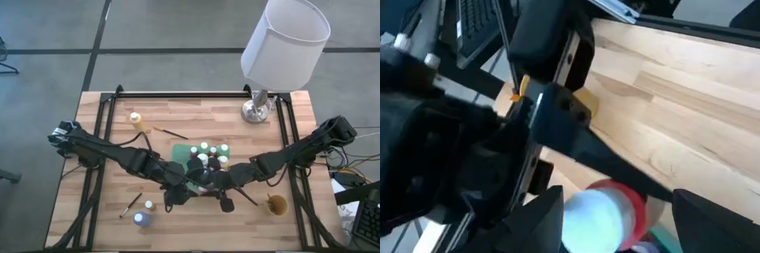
* **jaw tip to the white cap located at x=592, y=224 distance:** 1.4 centimetres
